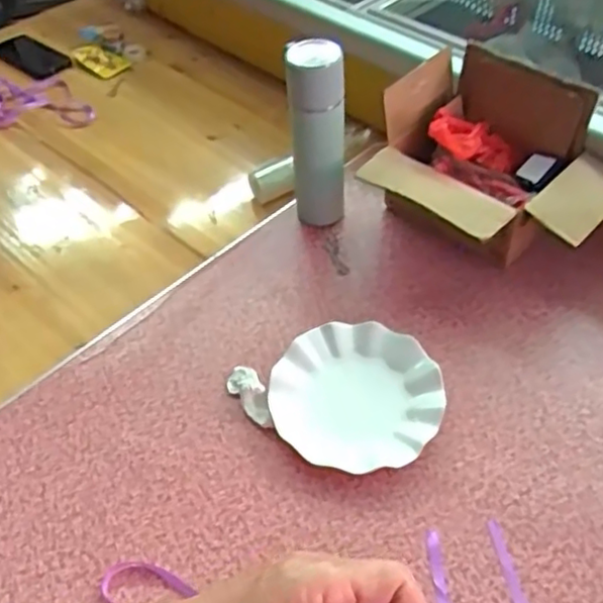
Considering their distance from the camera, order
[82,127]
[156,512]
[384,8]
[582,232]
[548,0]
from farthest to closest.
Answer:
[548,0], [82,127], [384,8], [582,232], [156,512]

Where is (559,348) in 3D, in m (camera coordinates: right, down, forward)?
(0.294, 0.054, 0.765)

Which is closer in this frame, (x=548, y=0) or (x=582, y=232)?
(x=582, y=232)

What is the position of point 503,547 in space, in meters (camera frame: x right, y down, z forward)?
(0.189, 0.230, 0.626)

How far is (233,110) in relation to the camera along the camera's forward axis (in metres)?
1.16

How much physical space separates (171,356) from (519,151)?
1.678ft

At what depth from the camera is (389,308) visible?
2.675 feet

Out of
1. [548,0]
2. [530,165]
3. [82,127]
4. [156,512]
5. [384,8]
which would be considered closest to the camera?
[156,512]

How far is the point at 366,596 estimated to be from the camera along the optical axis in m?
0.28

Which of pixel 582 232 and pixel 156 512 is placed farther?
pixel 582 232

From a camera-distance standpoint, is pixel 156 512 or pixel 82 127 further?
pixel 82 127

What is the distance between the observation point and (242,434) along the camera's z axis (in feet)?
2.35

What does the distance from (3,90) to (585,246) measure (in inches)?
40.03

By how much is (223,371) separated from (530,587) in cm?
38.5

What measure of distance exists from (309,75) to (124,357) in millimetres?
386

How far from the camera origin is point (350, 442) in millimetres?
694

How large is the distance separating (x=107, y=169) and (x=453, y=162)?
1.899 feet

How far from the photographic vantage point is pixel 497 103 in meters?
0.84

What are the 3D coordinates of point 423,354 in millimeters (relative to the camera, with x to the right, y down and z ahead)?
(136, 58, 747)

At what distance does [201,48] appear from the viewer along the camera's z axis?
1264mm

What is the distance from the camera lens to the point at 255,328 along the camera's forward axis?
81.0 cm

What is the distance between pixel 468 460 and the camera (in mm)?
686

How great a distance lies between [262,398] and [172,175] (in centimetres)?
52.7
